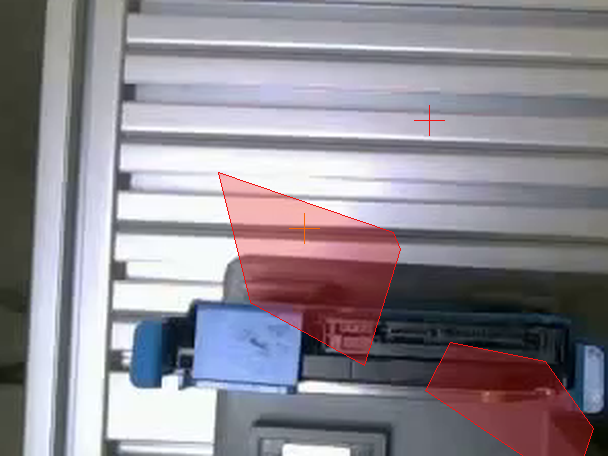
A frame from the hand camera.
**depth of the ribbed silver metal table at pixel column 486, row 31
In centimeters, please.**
35.1

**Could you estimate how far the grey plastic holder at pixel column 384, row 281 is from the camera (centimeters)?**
35.3

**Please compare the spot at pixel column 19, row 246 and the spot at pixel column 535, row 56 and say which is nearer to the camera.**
spot at pixel column 535, row 56

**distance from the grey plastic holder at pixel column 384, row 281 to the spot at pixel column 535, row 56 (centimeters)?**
12.0

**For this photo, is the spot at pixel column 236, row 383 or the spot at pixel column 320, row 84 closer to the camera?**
spot at pixel column 236, row 383

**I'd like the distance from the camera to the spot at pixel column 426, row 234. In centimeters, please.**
35.2

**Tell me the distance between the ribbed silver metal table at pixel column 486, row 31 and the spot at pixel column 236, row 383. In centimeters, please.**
22.0

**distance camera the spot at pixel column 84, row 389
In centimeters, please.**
37.3

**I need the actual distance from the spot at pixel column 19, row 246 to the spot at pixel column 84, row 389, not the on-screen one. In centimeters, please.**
97.5

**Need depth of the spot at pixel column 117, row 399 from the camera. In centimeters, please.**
37.1

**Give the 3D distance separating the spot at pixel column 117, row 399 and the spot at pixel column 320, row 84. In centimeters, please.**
16.6

